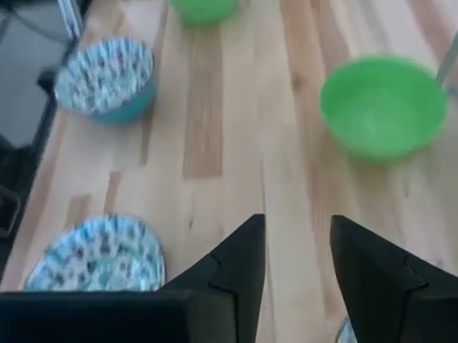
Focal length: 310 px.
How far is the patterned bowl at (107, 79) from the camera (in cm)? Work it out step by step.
True size: about 12.3 cm
Edge pixels: (55, 80), (156, 80)
Size in pixels = 156 - 55 = 101 px
Depth = focal length * true size / size in pixels = 310 * 12.3 / 101 = 37.8 cm
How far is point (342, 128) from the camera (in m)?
0.339
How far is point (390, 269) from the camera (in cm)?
6.7
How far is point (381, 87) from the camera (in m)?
0.345
